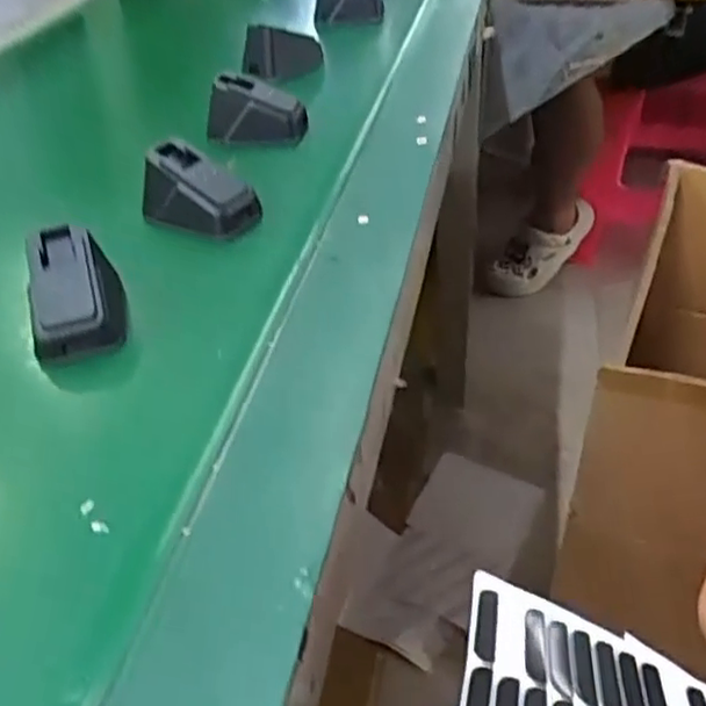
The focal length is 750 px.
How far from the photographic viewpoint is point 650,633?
67.1 centimetres

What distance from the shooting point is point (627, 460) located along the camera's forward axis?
0.615m

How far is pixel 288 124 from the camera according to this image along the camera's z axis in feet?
1.751

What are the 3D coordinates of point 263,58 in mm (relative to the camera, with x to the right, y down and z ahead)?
(-80, -261, 666)

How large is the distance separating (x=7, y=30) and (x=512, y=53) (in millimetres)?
713

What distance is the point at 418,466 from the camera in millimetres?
1287

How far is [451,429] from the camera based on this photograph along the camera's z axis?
4.219ft

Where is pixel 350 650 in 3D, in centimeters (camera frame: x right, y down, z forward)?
(-0.4, 39.7, 100.0)

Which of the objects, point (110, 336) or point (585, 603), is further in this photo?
point (585, 603)

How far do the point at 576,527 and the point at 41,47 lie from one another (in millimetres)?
822

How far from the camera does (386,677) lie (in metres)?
0.959

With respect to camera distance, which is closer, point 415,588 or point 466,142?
point 466,142

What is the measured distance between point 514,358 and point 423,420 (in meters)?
0.236

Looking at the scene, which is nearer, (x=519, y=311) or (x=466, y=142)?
(x=466, y=142)

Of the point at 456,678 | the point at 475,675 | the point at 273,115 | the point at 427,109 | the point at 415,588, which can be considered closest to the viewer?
the point at 475,675

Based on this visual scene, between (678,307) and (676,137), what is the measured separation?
3.317 feet

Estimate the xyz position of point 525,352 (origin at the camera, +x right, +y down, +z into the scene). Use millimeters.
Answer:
(316, -1, 1376)

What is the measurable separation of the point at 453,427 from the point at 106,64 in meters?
0.769

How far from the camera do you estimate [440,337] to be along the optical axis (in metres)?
1.177

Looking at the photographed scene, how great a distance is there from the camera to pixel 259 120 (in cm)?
54.0

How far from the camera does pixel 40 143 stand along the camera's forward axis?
940 mm

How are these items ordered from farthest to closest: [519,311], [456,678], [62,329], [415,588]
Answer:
[519,311] > [415,588] > [456,678] > [62,329]

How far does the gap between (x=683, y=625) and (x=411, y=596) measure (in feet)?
1.490
